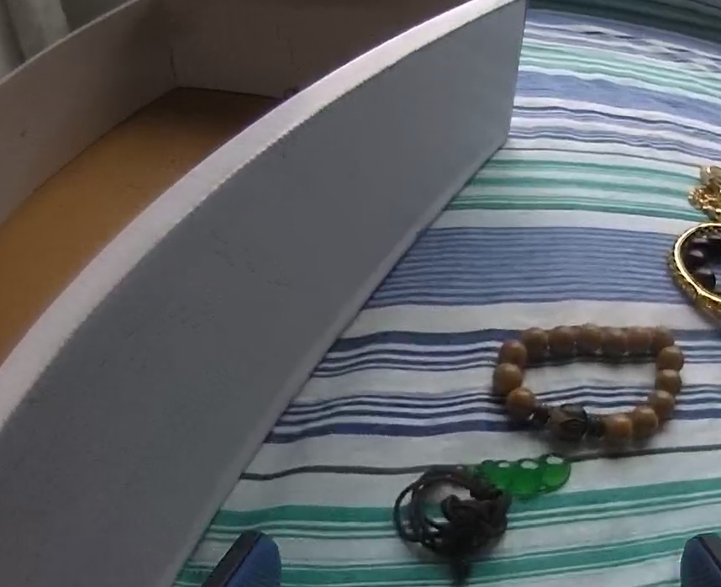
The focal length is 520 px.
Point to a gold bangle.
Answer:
(681, 271)

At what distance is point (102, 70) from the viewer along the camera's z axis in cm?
36.0

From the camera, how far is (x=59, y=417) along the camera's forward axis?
0.330ft

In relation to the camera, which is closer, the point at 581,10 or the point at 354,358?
the point at 354,358

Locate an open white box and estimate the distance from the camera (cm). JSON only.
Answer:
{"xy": [190, 309], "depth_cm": 13.3}

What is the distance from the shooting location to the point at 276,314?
170 mm

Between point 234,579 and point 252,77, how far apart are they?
37.0 cm

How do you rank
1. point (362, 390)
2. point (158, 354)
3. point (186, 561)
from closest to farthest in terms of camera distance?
1. point (158, 354)
2. point (186, 561)
3. point (362, 390)

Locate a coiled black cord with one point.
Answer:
(459, 506)

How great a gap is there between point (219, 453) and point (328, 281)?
0.072 m

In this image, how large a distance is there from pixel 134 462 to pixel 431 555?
0.317ft

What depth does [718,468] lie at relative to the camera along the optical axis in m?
0.154

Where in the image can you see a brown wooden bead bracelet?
[543,342]

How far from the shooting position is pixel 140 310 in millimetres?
116

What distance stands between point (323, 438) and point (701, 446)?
0.146 meters

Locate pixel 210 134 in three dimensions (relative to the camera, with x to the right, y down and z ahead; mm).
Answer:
(-110, -116, 351)

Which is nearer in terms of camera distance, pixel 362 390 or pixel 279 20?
pixel 362 390

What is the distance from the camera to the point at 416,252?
0.810 ft

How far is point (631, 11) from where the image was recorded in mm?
510

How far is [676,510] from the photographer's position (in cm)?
14.6

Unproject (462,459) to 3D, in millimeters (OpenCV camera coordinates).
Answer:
(35, 58, 172)
